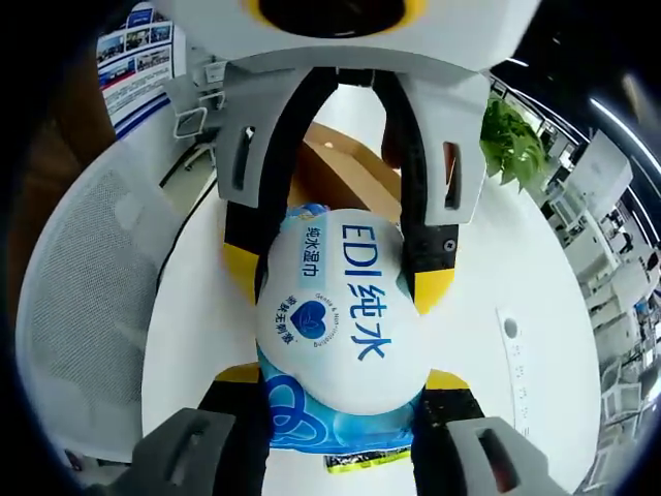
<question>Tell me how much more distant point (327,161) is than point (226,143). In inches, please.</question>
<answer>10 in</answer>
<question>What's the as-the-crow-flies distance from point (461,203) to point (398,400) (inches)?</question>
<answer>3 in</answer>
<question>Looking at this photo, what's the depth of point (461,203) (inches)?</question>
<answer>3 in</answer>
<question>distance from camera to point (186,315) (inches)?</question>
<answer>9 in</answer>
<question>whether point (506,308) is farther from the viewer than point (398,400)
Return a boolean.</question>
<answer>True</answer>
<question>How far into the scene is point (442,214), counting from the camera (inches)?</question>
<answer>3 in</answer>
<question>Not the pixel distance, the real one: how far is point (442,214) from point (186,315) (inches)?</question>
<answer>12 in</answer>
